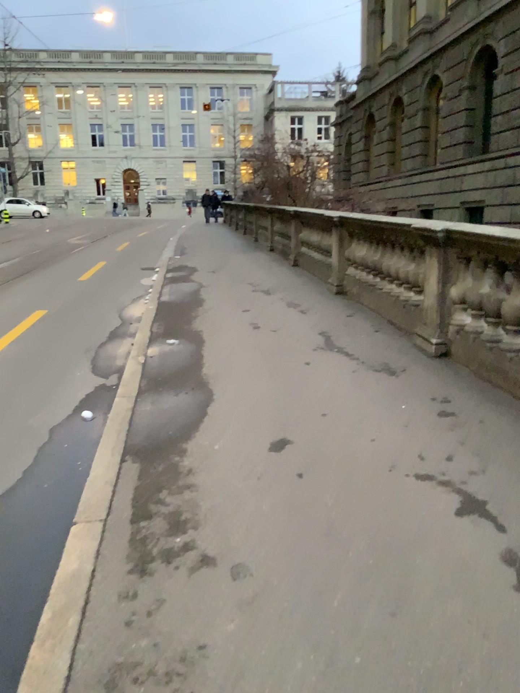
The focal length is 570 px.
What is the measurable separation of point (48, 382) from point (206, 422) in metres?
1.80

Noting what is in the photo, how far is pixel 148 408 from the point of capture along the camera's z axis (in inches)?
155

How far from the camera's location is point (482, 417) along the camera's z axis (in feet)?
11.7

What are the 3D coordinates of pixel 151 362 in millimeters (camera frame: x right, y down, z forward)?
(-933, 208, 4988)

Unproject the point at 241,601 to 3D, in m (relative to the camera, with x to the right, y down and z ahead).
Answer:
(-0.06, 0.95, 2.07)

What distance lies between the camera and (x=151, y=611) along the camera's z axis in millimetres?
2033

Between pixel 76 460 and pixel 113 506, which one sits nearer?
pixel 113 506

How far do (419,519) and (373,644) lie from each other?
770 mm

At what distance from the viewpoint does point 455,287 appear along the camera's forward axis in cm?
453

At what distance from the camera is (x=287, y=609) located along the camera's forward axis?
2.02 metres

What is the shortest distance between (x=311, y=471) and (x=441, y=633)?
1.18 meters

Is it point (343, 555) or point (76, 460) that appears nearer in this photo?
point (343, 555)

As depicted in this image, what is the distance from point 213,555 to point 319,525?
1.60 feet

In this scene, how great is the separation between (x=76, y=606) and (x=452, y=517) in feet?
5.22

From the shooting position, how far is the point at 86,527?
258 cm

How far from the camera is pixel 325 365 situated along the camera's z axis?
462cm

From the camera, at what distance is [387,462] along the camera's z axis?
3045mm

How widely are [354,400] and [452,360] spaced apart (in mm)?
1100

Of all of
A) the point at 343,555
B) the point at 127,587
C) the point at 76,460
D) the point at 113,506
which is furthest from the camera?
the point at 76,460

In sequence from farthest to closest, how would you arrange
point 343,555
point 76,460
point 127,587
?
point 76,460
point 343,555
point 127,587

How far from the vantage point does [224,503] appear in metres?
2.71

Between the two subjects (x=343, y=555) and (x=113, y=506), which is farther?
(x=113, y=506)

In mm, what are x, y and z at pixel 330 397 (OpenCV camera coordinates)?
(497, 411, 3984)
